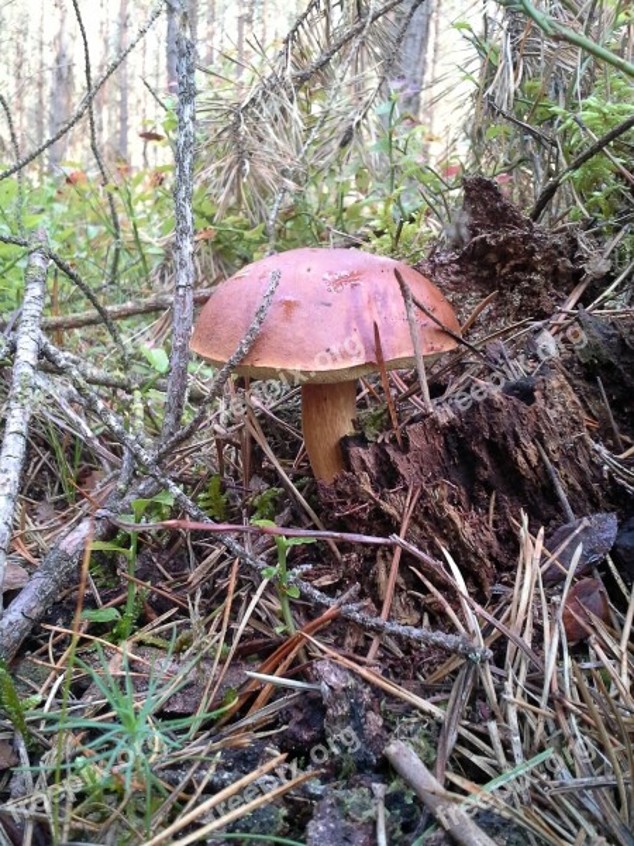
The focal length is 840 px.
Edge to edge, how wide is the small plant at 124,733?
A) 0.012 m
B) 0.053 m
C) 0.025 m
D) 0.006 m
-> B
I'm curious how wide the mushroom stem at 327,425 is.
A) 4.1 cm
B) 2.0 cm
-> B
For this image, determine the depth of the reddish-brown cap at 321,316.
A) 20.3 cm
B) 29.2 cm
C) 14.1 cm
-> B
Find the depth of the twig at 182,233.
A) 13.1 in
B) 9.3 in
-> A
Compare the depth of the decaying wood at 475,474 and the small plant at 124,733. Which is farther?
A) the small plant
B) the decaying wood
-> B
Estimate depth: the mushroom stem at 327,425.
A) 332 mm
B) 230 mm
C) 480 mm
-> A
